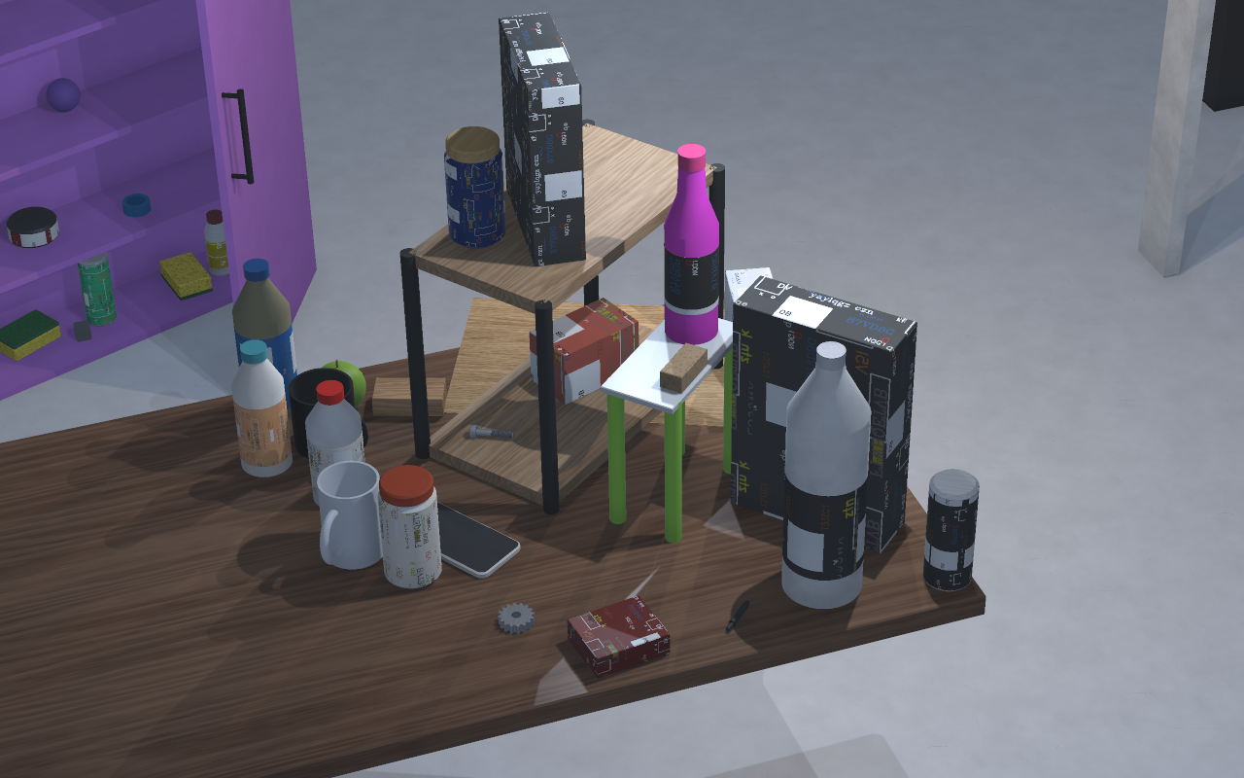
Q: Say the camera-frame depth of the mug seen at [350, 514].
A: ~9.2 feet
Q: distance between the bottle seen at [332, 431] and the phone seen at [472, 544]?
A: ~0.7 feet
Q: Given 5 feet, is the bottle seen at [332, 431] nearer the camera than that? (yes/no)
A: no
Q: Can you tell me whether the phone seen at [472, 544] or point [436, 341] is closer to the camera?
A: the phone seen at [472, 544]
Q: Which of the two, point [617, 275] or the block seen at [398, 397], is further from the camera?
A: point [617, 275]
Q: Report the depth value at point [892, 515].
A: ~9.4 feet
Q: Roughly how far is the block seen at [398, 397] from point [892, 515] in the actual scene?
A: ~2.0 feet
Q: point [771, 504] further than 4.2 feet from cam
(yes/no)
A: yes
